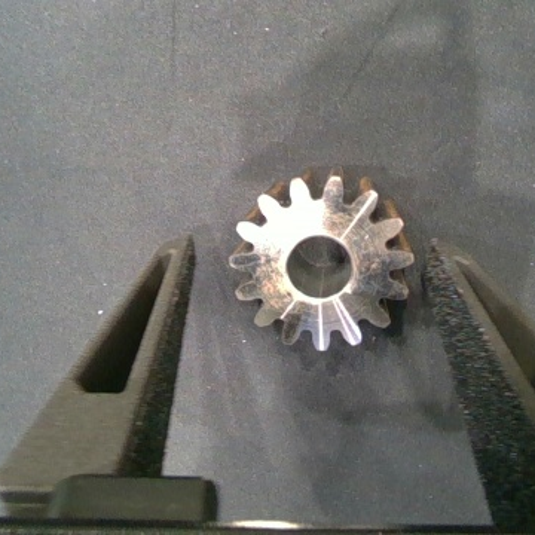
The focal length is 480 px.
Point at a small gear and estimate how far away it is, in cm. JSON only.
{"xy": [320, 262], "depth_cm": 12.6}
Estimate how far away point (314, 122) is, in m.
0.127
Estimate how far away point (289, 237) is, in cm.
11.9
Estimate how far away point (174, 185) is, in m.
0.138
